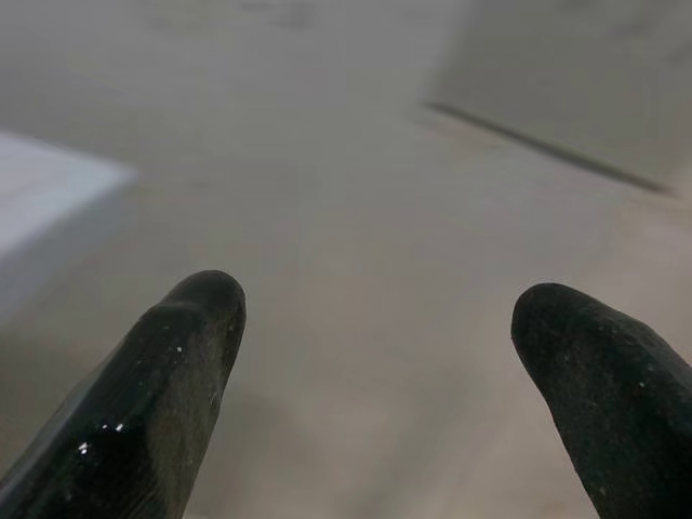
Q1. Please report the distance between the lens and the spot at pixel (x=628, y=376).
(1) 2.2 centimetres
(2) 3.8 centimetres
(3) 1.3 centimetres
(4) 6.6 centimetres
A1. 4

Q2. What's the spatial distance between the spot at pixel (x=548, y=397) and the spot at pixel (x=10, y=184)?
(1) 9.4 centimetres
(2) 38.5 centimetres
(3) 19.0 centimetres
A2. 2

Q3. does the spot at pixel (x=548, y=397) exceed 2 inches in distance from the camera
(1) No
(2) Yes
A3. 2

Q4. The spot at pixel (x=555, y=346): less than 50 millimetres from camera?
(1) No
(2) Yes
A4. 1

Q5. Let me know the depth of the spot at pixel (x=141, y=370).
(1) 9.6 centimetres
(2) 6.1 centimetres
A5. 2

